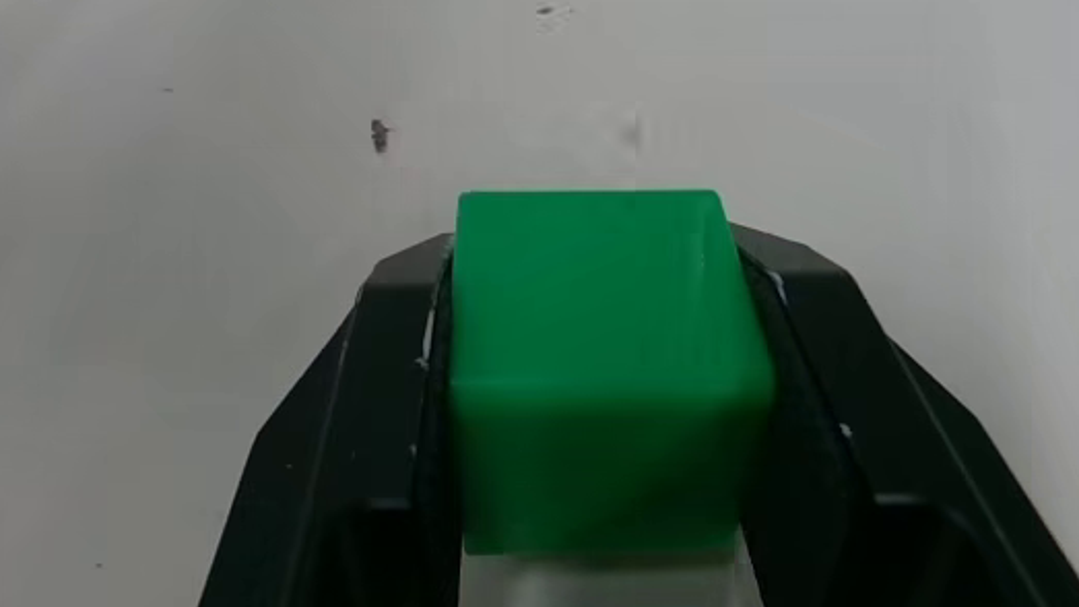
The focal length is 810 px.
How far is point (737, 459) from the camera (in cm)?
7.2
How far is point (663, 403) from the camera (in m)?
0.067
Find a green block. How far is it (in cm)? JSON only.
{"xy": [611, 356], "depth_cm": 7.0}
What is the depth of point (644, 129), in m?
0.130
